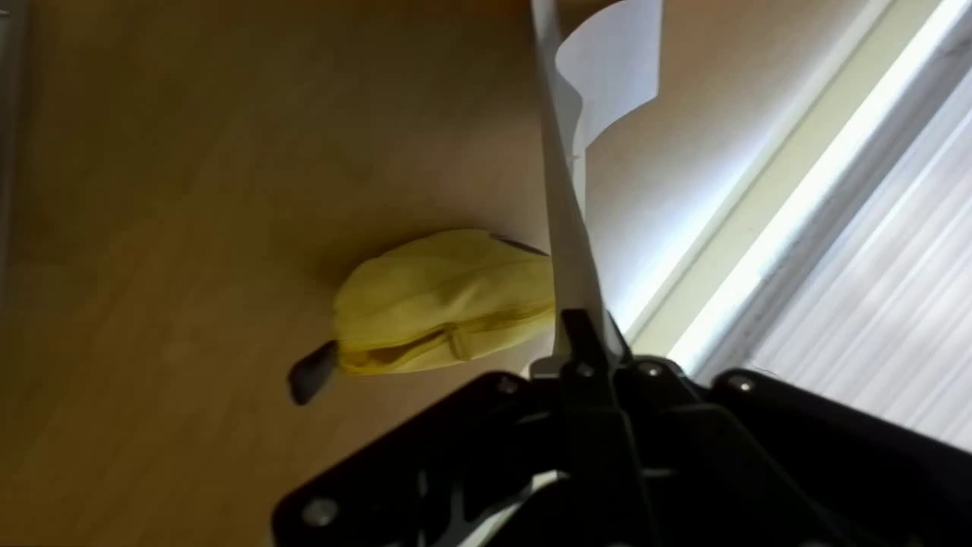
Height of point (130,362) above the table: 0 inches
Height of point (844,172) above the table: 2 inches
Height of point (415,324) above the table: 3 inches
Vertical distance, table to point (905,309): 7 inches
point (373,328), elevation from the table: 3 inches
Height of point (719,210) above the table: 0 inches
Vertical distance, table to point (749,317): 3 inches
